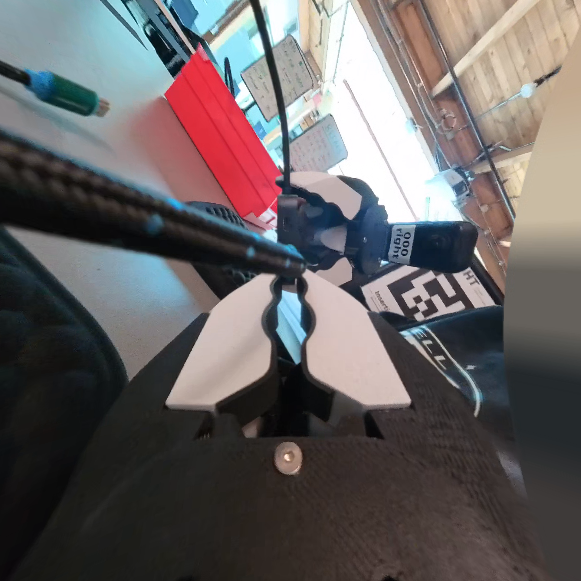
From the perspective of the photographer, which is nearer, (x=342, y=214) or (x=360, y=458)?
(x=360, y=458)

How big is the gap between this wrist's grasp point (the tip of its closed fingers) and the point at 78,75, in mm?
263

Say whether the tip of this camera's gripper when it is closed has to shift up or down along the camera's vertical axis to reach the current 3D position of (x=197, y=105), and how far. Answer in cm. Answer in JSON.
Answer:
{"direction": "up", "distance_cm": 31.4}

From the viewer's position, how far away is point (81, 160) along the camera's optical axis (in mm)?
155

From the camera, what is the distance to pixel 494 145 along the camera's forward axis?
129.29 inches

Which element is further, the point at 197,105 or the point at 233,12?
the point at 233,12

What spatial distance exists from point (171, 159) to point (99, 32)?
217 mm

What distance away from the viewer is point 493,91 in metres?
2.927

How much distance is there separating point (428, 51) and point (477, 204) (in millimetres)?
2262

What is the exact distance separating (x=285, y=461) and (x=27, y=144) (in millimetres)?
69

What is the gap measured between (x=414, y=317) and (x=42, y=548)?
2.155ft

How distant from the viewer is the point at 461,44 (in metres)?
2.963

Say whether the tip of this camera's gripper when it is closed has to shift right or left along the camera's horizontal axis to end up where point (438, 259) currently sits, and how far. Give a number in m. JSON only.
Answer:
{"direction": "right", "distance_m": 0.136}

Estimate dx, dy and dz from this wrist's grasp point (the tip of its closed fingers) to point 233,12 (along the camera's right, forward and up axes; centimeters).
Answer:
(-81.2, 331.2, 393.4)

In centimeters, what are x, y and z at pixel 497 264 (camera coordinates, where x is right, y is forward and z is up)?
(345.9, 406.5, 43.1)

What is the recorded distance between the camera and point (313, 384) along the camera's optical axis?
6.9cm

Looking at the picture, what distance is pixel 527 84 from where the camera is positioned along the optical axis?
7.661 feet

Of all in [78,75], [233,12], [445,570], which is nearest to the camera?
[445,570]

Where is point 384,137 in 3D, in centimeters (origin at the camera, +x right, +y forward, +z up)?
(184.2, 479.5, 301.5)

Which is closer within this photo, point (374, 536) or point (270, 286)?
point (374, 536)

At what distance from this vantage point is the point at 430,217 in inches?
168.80

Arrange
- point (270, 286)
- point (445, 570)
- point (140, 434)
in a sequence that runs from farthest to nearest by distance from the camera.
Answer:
point (270, 286), point (140, 434), point (445, 570)

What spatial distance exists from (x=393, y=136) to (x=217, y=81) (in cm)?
510.4

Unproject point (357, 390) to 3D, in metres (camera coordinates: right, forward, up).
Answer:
(0.018, 0.066, -0.027)

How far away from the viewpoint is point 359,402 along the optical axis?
0.064 metres

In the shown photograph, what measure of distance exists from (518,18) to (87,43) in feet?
11.799

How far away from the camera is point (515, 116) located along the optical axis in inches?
113.14
